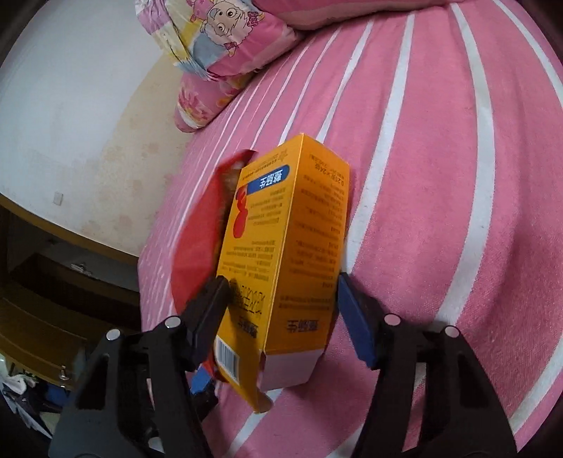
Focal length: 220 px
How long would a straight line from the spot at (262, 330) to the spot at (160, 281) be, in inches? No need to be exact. around 18 inches
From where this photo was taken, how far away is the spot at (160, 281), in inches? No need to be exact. around 18 inches
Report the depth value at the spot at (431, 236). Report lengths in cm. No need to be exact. around 8 centimetres
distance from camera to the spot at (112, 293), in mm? around 1988 millimetres
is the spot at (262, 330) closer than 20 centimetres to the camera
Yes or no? yes
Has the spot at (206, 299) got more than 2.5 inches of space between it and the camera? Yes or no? yes
